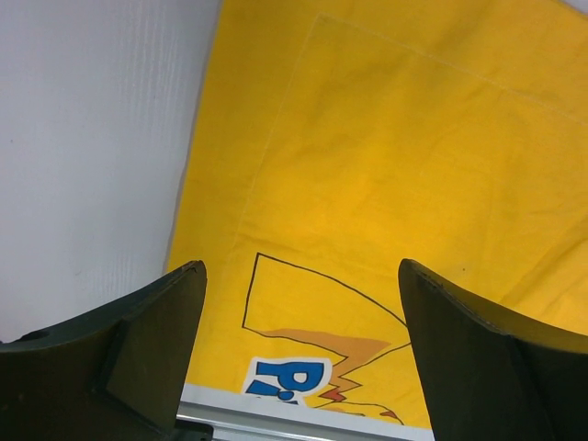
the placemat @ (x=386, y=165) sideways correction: Right: 5.2 centimetres.
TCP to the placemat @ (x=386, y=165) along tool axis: 8.8 centimetres.
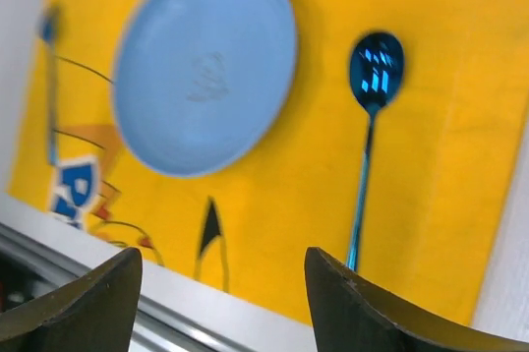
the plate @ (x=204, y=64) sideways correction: Left: 2.2 centimetres.
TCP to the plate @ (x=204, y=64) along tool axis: 25.1 centimetres.
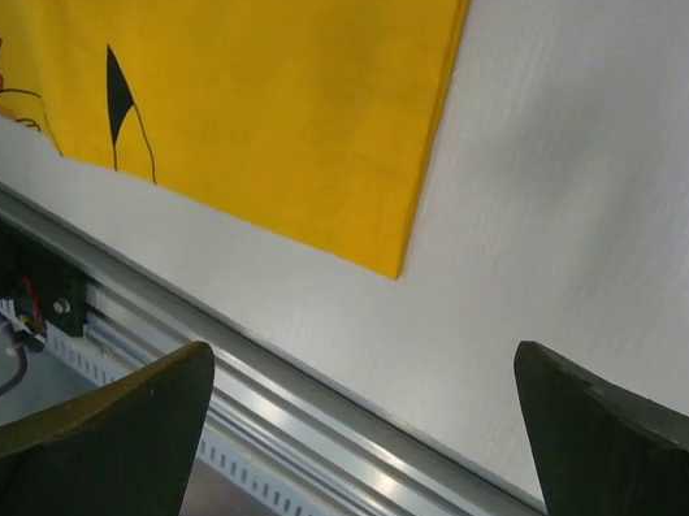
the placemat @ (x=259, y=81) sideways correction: Left: 5.8 centimetres.
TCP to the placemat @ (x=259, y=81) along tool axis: 17.5 centimetres.
